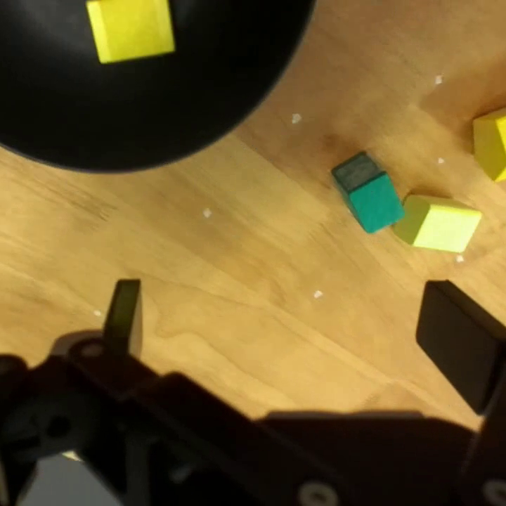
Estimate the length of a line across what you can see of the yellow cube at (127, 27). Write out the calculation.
Real size ≈ 3.6 cm
Edge pixels: (92, 33), (171, 21)
Size in the image = √((171 - 92)² + (33 - 21)²) = 80 px
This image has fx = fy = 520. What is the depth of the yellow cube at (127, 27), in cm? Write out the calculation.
Depth = focal length × real size / size in the image = 520 × 3.6 / 80 = 23.4 cm
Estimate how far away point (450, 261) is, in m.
0.358
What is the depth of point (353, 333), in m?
0.389
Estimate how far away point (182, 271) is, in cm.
34.6
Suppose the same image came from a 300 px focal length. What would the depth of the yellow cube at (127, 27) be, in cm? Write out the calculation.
Depth = focal length × real size / size in the image = 300 × 3.6 / 80 = 13.5 cm
